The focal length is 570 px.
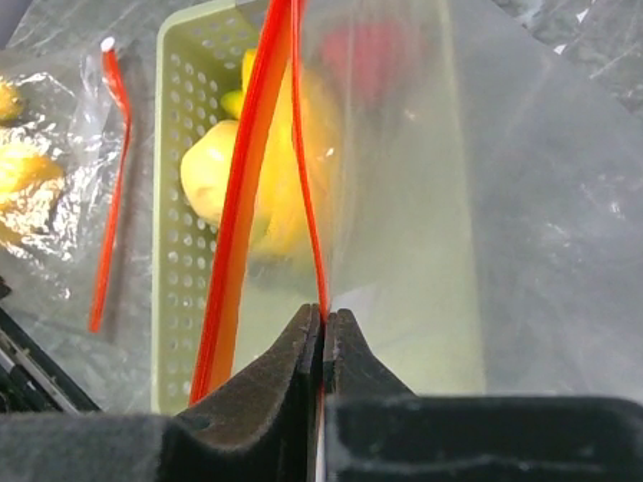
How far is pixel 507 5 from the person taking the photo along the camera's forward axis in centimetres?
40.5

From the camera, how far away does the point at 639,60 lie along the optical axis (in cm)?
36.4

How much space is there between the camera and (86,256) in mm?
514

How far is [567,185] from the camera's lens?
36.8 centimetres

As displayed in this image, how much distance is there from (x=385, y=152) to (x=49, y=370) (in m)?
0.35

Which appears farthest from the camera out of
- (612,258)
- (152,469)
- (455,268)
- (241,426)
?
(455,268)

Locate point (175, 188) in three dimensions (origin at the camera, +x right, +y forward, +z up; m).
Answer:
(-0.102, 0.402, 0.037)

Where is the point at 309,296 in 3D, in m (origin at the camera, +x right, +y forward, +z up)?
(-0.009, 0.420, -0.041)

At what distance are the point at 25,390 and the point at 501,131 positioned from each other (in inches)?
17.90

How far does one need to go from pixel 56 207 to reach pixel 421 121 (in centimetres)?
34.8

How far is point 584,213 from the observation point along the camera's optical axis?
0.36 m

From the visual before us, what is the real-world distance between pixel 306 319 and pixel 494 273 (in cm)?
26.5

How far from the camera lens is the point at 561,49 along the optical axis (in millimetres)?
385

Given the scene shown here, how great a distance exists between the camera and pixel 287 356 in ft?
0.36

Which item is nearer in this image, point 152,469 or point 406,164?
point 152,469

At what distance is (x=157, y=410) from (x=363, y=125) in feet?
0.80

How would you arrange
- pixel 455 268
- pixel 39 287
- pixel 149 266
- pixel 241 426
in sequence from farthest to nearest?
1. pixel 39 287
2. pixel 149 266
3. pixel 455 268
4. pixel 241 426

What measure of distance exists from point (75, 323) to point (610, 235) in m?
0.44

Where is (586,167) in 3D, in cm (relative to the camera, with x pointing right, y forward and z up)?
(17.6, 36.5, 4.9)

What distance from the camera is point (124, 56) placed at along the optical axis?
53.7 centimetres

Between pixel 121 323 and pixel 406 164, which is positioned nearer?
pixel 406 164

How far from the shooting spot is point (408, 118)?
0.41 meters

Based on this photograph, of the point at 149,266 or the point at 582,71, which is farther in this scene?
the point at 149,266
